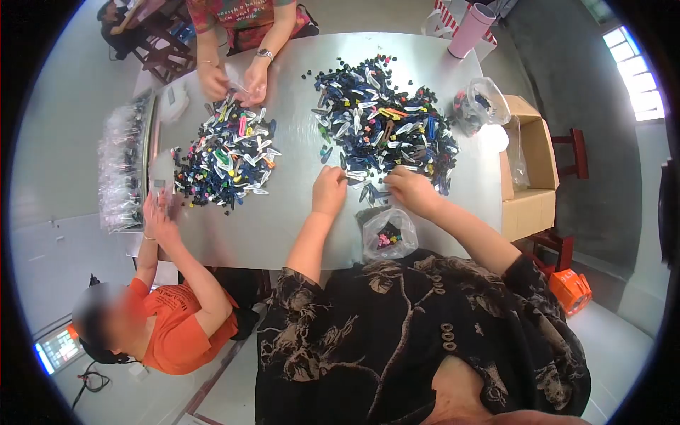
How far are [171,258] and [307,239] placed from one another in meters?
0.413

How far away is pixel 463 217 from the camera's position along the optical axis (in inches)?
14.02

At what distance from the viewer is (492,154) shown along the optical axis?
0.516 metres

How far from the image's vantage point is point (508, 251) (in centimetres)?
30.4

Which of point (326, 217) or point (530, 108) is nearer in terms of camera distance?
point (326, 217)

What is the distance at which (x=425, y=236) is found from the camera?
2.027 ft

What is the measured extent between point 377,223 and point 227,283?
0.956 meters

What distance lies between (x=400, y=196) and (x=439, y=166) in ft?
0.544

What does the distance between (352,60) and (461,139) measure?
382mm

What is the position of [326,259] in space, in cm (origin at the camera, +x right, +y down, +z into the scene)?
(-5.5, 12.8, 61.5)

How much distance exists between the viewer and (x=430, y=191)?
39.4cm

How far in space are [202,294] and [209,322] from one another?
0.082 m

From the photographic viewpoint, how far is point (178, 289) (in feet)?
1.948

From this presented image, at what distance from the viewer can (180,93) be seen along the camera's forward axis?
527 millimetres

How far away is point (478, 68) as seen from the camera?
497mm

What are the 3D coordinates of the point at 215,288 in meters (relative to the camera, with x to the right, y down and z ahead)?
(-0.354, 0.199, 0.494)

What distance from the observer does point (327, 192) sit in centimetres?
45.6

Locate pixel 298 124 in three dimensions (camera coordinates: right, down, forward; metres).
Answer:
(-0.122, -0.237, 0.530)

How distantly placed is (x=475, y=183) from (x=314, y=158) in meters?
0.442
